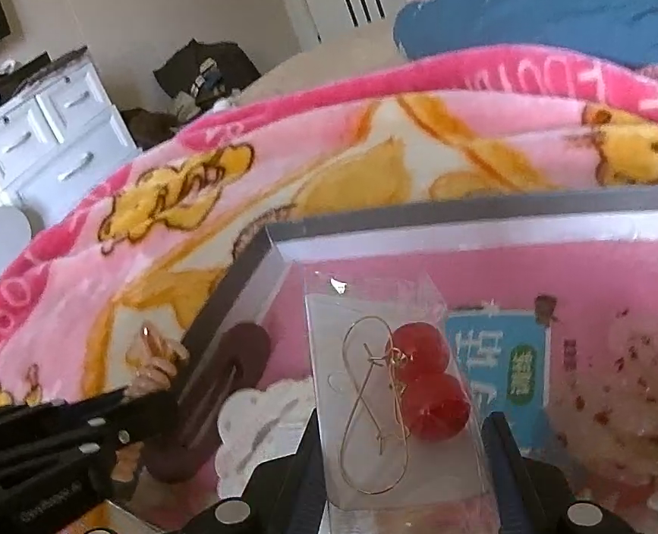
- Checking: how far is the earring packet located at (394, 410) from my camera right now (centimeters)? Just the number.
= 11.8
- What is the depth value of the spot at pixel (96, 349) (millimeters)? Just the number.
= 375
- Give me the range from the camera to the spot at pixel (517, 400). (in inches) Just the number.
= 7.7
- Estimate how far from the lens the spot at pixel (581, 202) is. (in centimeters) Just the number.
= 25.2
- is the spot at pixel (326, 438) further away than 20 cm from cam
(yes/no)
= no
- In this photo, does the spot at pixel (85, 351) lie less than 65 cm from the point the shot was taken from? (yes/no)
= yes
